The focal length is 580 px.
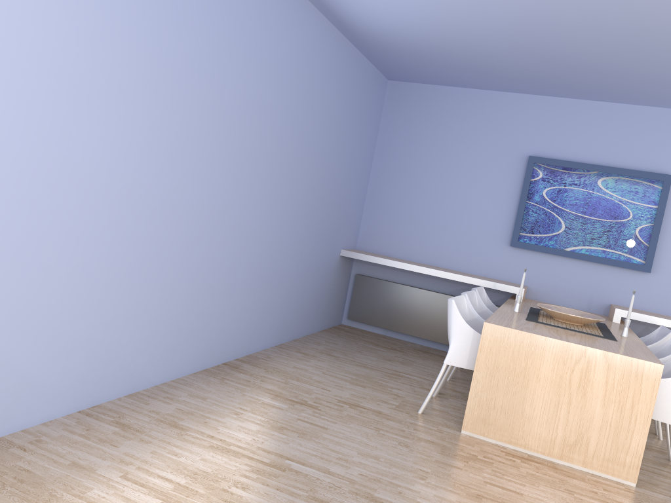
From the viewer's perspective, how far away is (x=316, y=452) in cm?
296

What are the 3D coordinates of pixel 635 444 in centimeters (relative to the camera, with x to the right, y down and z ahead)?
(170, 110, 330)

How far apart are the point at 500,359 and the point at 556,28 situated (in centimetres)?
223

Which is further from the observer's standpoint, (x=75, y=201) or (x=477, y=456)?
(x=477, y=456)

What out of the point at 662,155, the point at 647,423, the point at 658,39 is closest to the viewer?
the point at 647,423

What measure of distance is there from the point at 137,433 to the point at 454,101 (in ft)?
15.0

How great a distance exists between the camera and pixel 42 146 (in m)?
2.41

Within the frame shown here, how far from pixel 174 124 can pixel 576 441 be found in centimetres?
292

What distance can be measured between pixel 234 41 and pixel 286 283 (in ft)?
6.83

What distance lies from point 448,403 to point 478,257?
2.07 metres

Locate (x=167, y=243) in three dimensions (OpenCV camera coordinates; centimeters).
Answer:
(-96, -5, 330)

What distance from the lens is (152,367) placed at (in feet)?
11.2

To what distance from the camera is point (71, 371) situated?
2812 mm

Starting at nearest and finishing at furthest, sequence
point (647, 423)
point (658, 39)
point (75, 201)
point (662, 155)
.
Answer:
point (75, 201) < point (647, 423) < point (658, 39) < point (662, 155)

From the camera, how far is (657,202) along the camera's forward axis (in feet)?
17.3

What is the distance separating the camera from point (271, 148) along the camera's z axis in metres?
4.19

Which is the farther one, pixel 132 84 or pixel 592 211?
pixel 592 211

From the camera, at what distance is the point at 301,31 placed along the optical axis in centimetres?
426

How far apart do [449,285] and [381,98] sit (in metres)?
2.10

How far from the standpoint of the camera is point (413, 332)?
6.06 meters

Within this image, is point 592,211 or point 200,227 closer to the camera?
point 200,227

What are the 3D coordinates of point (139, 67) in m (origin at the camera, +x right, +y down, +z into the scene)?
(-0.95, -0.90, 2.83)

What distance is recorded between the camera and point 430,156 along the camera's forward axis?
608cm
